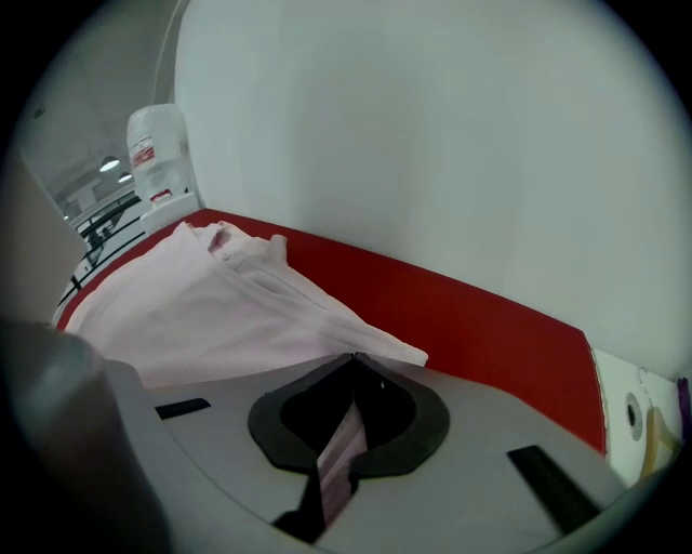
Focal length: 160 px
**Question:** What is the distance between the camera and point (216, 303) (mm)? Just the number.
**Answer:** 148

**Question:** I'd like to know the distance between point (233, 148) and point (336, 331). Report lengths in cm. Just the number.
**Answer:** 48.7

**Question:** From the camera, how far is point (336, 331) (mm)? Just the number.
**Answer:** 129

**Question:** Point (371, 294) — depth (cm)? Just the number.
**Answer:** 17.8

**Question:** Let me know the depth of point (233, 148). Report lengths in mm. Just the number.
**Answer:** 290

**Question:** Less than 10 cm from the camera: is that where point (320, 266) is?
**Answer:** no

